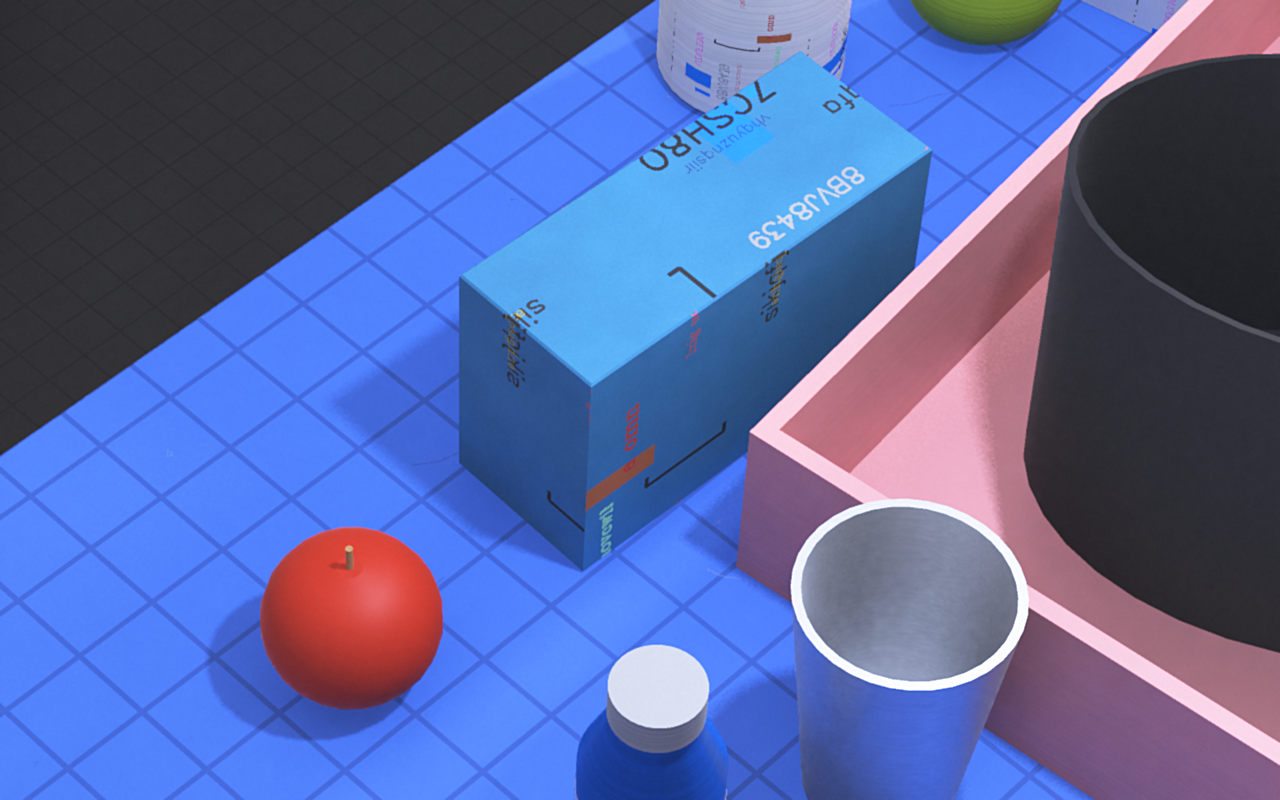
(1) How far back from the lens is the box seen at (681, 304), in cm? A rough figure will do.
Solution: Roughly 117 cm from the viewpoint.
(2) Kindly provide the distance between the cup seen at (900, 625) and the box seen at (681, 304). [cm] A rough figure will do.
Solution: I get 13 cm.
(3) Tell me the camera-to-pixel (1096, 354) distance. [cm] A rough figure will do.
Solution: It's roughly 113 cm from the lens.
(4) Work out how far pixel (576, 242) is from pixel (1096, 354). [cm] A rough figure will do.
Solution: Looks like 18 cm.
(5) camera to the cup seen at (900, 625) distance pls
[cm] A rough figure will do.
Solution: I'd say 116 cm.
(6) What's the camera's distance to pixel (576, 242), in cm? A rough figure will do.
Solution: Maybe 119 cm.
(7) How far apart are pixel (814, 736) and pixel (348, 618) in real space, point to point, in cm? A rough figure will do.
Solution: approx 16 cm
